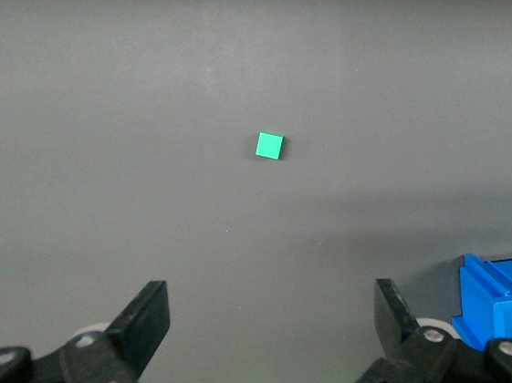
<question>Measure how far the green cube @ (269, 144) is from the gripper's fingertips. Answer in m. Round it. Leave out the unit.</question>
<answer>0.39</answer>
